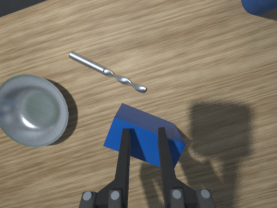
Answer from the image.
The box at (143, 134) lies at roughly 14.9 cm from the camera.
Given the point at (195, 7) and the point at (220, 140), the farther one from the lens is the point at (220, 140).
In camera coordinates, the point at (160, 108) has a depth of 21.0 cm.
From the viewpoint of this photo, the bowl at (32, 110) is 20.9 cm away.
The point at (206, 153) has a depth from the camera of 22.0 cm.
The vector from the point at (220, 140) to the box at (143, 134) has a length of 12.2 cm.
